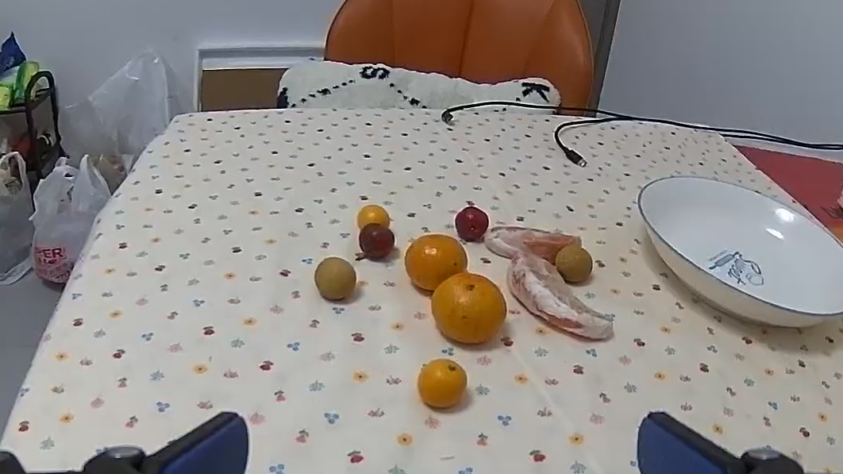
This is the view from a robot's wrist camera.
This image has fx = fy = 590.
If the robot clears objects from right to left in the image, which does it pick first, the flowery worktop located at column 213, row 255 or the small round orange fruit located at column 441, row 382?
The small round orange fruit.
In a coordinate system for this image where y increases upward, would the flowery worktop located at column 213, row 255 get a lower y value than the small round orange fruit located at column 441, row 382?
No.
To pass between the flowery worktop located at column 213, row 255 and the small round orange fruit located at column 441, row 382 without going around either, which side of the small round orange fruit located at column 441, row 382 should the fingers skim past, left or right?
Left.
